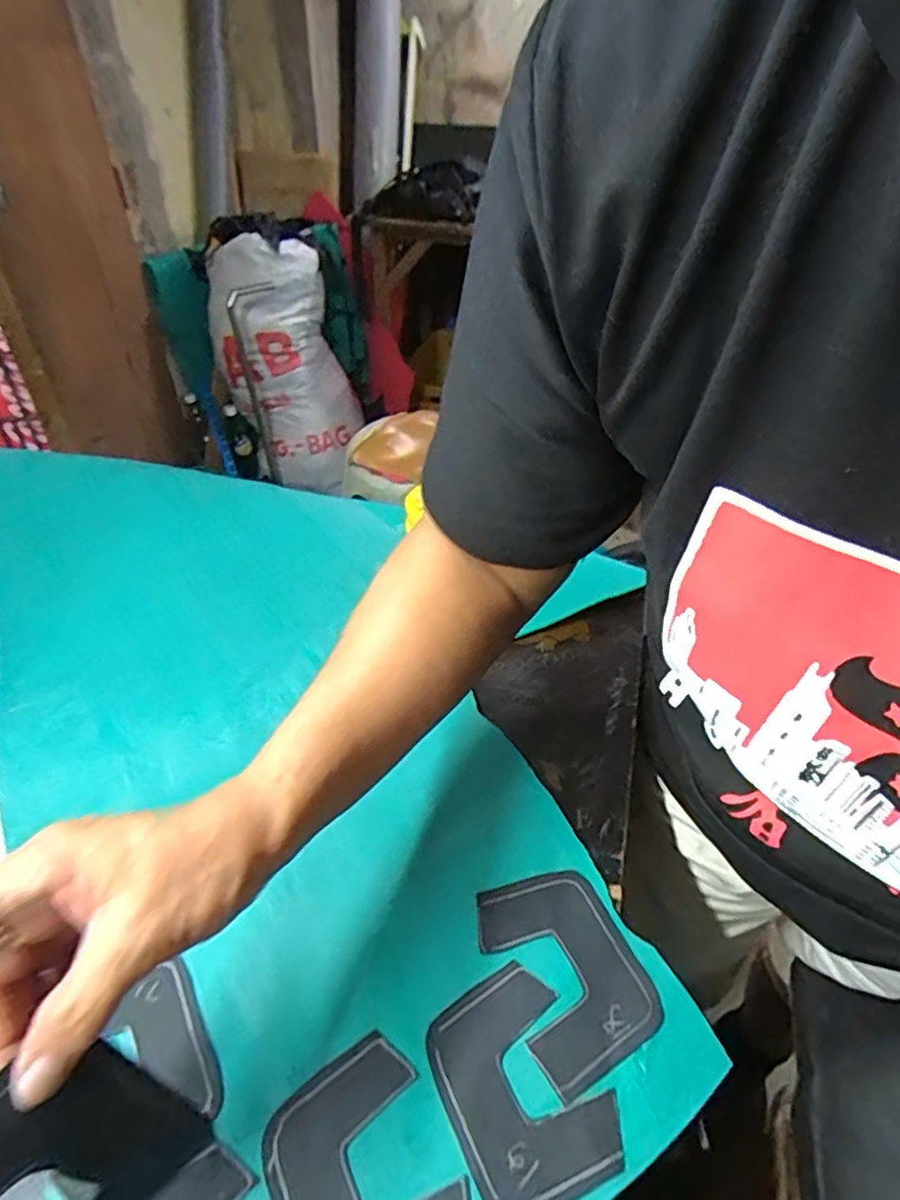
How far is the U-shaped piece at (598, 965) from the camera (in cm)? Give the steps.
Edges: (481, 892), (599, 1081)
True size ≈ 12.8 cm
Apparent size = √((599 - 481)² + (1081 - 892)²) = 223 px
Focal length ≈ 640 px
Distance = focal length · true size / apparent size = 640 · 12.8 / 223 = 36.7 cm
